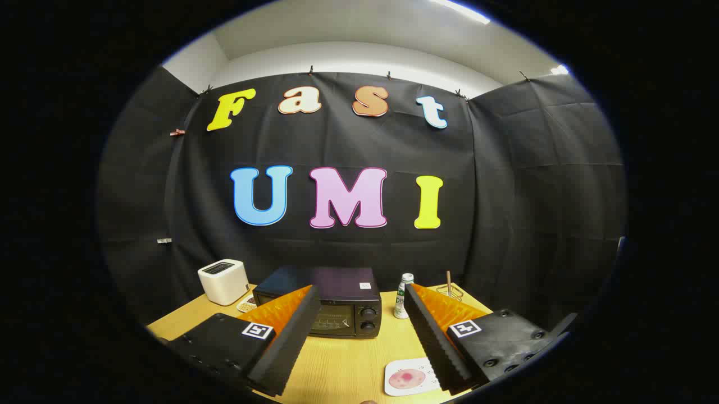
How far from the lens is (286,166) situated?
31.85 inches

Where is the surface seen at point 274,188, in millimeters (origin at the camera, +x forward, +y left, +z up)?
(794, 423, 115)

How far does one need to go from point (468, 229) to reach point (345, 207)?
0.75 metres

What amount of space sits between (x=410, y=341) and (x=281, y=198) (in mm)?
827

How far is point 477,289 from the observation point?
893mm

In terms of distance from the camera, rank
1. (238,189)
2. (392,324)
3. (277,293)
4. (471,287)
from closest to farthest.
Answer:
(277,293), (392,324), (238,189), (471,287)

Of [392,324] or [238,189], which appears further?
[238,189]

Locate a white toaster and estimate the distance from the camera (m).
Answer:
(223, 281), 0.465 m

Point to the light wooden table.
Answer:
(347, 365)

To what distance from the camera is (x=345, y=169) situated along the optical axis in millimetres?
865

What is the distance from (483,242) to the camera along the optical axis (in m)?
0.92

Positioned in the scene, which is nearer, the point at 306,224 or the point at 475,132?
the point at 306,224

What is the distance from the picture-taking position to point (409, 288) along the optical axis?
0.13 m

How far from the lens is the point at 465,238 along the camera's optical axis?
98.6cm

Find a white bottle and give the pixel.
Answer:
(403,295)

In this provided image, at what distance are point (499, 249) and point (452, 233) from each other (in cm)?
32.3

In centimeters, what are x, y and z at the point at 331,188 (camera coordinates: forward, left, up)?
(84.5, 15.1, 11.3)

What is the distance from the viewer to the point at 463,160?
1015 millimetres

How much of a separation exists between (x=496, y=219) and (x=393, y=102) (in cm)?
102.3

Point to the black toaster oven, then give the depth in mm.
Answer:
(337, 306), 371 mm

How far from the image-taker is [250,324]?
0.06 m
